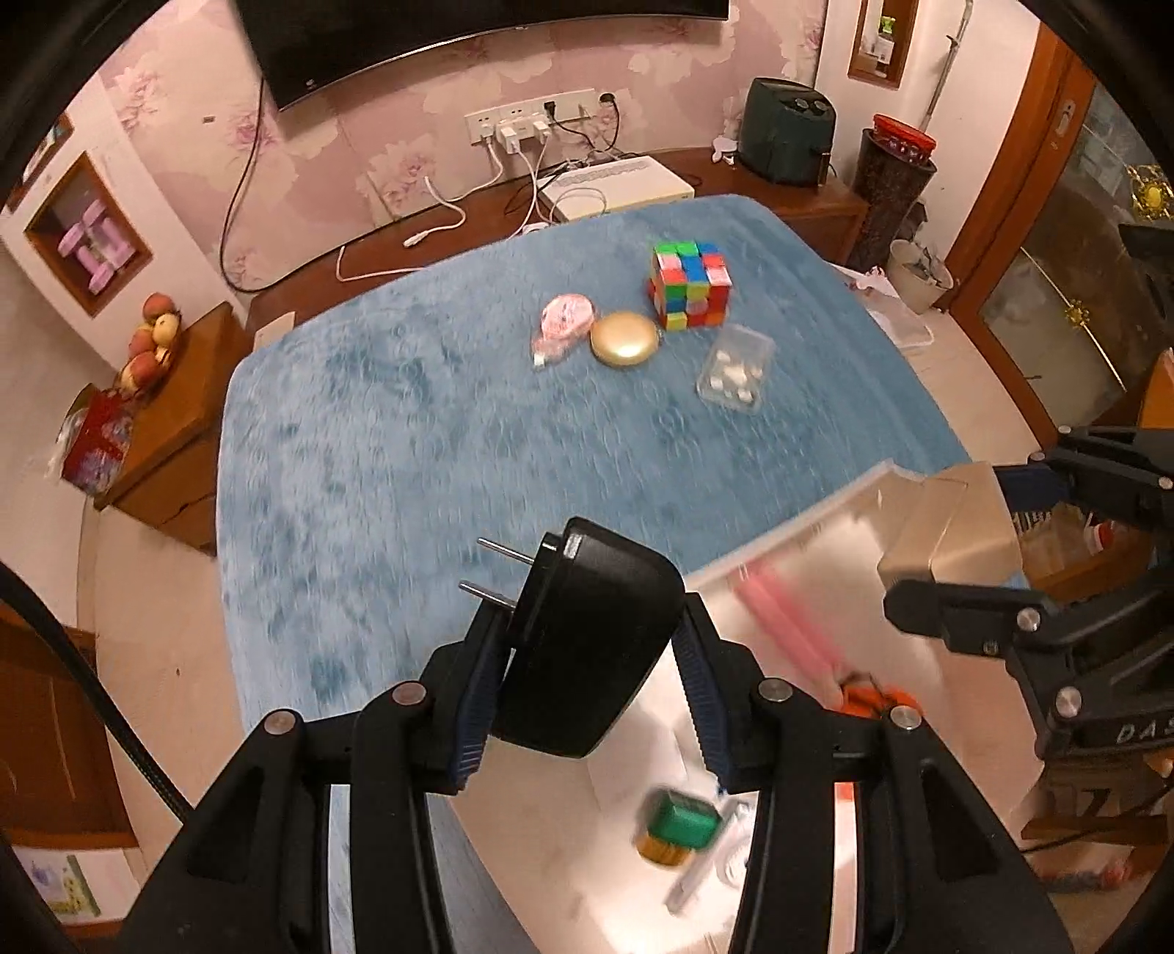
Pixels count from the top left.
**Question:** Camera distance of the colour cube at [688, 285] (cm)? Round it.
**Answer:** 31

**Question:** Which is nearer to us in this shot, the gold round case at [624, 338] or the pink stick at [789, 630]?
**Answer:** pink stick

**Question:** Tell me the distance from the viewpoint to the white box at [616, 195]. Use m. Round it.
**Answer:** 0.85

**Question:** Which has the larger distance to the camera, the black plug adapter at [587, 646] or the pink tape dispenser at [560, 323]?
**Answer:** pink tape dispenser

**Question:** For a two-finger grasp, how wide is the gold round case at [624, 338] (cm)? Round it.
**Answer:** 5

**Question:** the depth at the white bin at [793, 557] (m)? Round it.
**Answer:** 0.28

